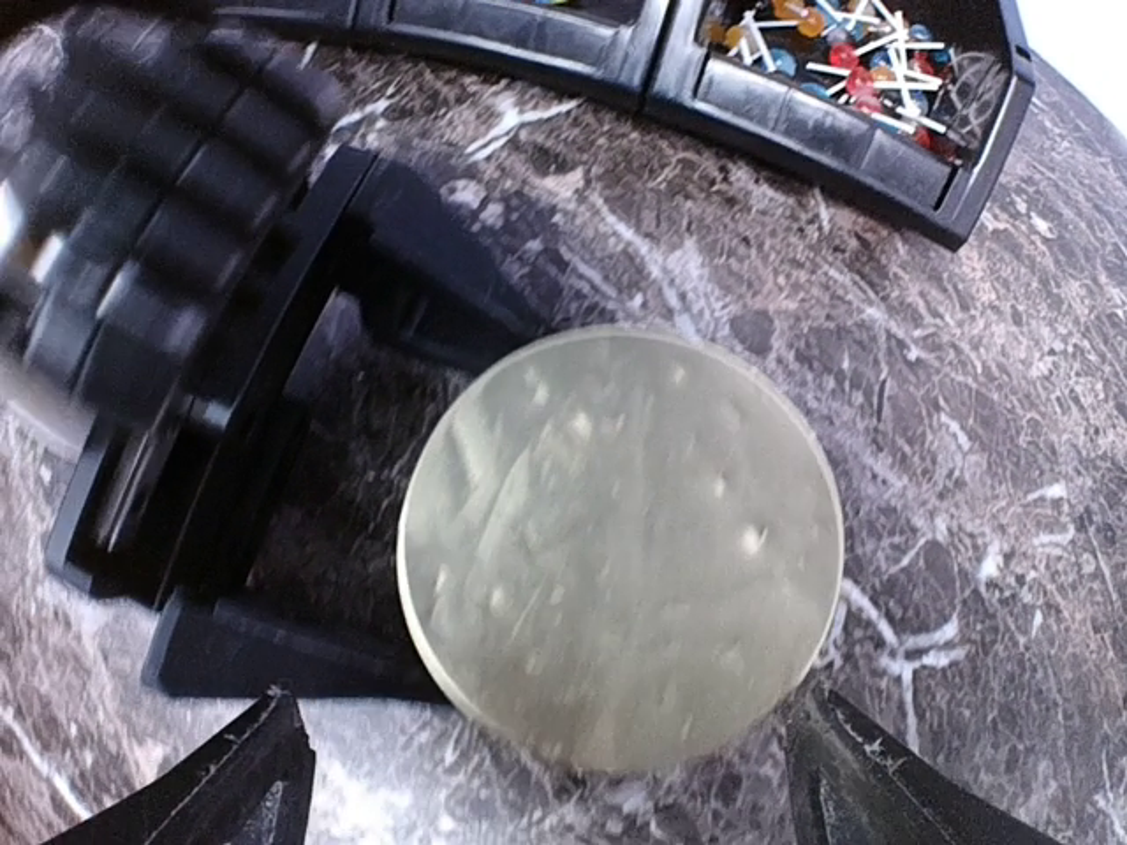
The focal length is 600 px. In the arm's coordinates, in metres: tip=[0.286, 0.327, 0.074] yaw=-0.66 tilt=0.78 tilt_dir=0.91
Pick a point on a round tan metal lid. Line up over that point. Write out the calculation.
Round tan metal lid: at (620, 529)
Going straight down, the gripper lands at: (548, 729)
Gap right in the picture ≈ 0.013 m
Gap up in the picture ≈ 0.035 m
Picture right, in the arm's axes = (cos(yaw), sin(yaw)) = (cos(-0.66), sin(-0.66)) = (0.790, -0.613)
Picture up, in the arm's axes = (-sin(yaw), cos(yaw)) = (0.613, 0.790)
Move = gap right * picture right + gap up * picture up = 0.013 * (0.790, -0.613) + 0.035 * (0.613, 0.790) = (0.032, 0.020) m
Target = tip + move = (0.286, 0.327) + (0.032, 0.020) = (0.318, 0.347) m
Length of the move = sqrt(0.032^2 + 0.020^2) = 0.038 m
Lined up already (within 0.02 m)? 0.038 >= 0.02, so no
